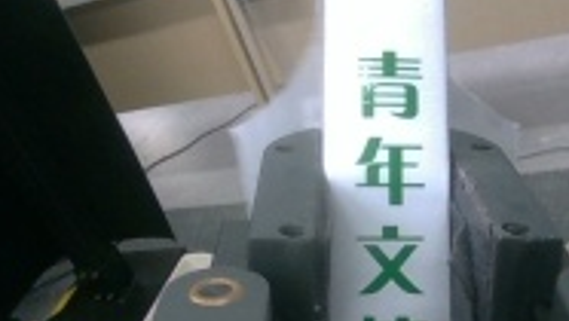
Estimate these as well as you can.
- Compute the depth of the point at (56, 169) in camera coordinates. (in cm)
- 158.8cm
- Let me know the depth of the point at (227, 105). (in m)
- 2.497m
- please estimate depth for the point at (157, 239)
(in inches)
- 68.1in
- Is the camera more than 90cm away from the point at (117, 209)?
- yes
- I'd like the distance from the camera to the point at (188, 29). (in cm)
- 170.4cm
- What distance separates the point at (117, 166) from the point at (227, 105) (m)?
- 0.960m
